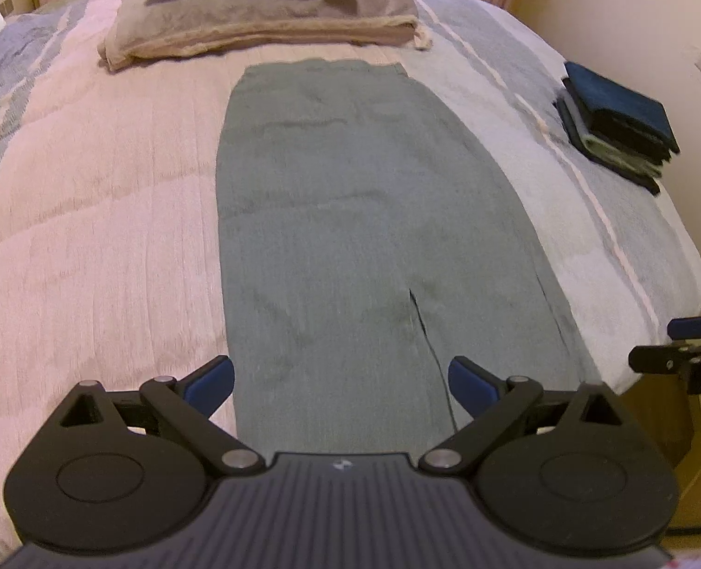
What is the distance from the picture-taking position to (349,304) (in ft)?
1.269

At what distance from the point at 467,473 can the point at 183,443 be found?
0.062 metres

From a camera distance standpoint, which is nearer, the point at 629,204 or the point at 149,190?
the point at 149,190

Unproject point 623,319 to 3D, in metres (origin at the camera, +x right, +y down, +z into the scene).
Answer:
(0.472, 0.059, 0.472)

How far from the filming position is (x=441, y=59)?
714 mm

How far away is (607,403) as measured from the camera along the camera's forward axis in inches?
2.90

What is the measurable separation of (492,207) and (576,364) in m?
0.265

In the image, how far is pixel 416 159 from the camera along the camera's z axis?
1.657 feet

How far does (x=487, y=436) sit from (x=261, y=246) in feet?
1.169

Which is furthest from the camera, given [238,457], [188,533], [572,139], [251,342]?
[572,139]

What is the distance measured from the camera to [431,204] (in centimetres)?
46.7

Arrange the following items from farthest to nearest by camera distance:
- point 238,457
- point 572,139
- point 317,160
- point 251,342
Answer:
point 572,139
point 317,160
point 251,342
point 238,457

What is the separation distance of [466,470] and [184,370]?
316 millimetres

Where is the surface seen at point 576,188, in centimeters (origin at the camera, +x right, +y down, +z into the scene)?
(45.7, -19.4, 58.8)

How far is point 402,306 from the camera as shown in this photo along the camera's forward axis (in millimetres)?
403

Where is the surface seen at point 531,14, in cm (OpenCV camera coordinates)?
(109.3, -163.3, 143.4)

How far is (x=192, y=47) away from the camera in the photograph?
542 millimetres

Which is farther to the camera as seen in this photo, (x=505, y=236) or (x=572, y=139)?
(x=572, y=139)

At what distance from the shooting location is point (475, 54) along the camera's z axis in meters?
0.769

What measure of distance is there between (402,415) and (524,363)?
0.575 feet

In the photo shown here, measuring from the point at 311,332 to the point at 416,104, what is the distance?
46.5 cm

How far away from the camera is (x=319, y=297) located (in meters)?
0.378

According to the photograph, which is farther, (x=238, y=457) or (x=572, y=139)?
(x=572, y=139)
